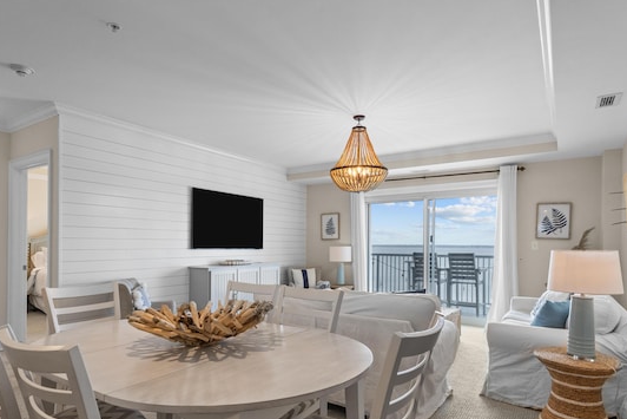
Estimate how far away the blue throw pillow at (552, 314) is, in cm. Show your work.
Edge pixels: (533, 315), (568, 315)
True size: about 27.2 cm
Size in the image = 568 - 533 = 35 px
Focal length: about 390 px
Depth = focal length * true size / size in the image = 390 * 27.2 / 35 = 303.1 cm
